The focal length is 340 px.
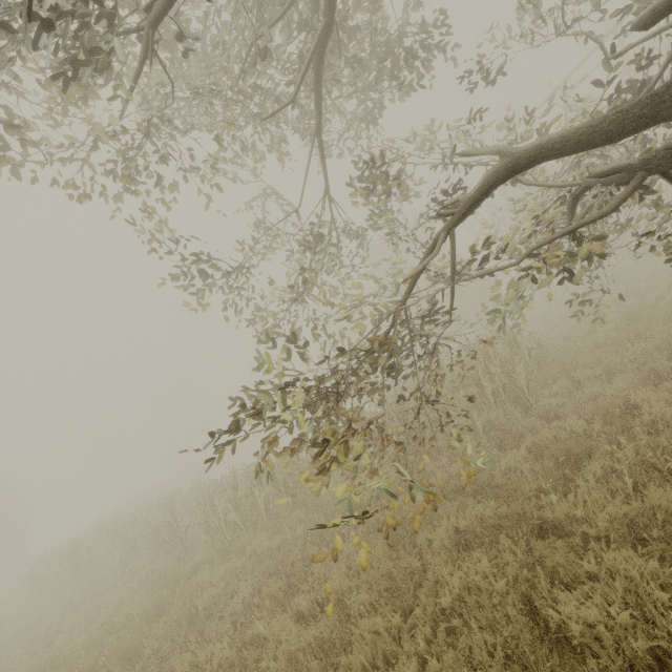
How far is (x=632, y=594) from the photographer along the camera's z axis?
2820 mm

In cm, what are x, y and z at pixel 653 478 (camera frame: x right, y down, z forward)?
(371, 166, 393)

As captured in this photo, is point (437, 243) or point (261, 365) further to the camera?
point (437, 243)

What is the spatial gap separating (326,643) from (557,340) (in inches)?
470

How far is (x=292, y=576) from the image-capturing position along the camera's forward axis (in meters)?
5.88

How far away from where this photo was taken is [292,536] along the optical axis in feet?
22.5

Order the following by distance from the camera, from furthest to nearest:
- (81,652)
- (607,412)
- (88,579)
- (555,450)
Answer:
(88,579) > (81,652) > (607,412) > (555,450)

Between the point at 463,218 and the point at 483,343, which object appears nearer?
the point at 463,218

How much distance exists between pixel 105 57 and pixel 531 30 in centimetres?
665

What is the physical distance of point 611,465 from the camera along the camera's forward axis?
15.1ft

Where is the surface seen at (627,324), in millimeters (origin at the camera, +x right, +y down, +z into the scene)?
(8733, -330, 10070)

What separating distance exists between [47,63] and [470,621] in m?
5.94

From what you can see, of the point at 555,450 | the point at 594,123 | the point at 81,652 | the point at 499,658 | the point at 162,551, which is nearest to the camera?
the point at 594,123

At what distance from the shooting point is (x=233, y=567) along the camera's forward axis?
287 inches

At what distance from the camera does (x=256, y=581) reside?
6438mm

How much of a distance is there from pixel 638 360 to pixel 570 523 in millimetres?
4968

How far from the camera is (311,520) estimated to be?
8.24m

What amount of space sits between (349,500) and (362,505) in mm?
4130

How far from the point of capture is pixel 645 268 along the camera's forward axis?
16.2 metres

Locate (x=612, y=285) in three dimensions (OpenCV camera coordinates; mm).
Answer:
(13677, -2517, 16609)

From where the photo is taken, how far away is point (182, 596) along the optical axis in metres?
7.03

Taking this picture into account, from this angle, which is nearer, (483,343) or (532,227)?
(532,227)

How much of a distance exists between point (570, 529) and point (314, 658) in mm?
3362
